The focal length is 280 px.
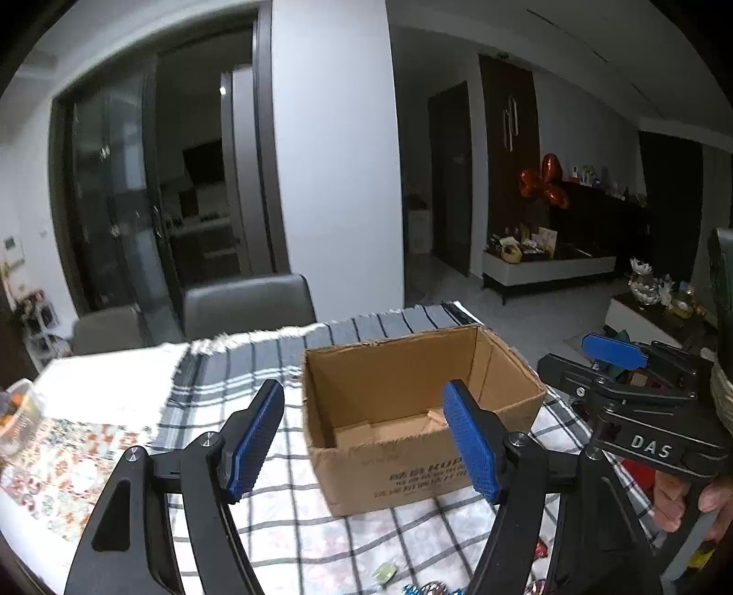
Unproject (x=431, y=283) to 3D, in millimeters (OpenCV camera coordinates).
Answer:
(686, -272, 2745)

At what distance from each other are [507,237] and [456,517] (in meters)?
2.401

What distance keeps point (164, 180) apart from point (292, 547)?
155.01 inches

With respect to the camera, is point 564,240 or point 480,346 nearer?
point 480,346

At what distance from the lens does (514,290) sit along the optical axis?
233.6 centimetres

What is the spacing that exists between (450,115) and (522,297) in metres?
2.056

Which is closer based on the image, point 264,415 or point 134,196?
point 264,415

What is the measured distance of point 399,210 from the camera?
53.87 inches

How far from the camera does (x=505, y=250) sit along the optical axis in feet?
6.897

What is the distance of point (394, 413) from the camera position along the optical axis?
0.389 metres

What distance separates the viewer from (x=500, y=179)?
210.7 centimetres

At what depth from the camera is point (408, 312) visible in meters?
0.713

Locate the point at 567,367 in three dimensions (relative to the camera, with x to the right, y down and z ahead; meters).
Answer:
(0.118, 0.033, 0.129)

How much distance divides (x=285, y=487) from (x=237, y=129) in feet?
5.184

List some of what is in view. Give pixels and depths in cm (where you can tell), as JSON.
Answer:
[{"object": "checked cloth", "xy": [220, 384], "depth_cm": 49.6}, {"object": "counter", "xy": [110, 366]}]

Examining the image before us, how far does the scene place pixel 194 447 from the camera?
6.8cm

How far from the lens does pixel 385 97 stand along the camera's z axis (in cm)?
107.9

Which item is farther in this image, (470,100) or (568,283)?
(568,283)
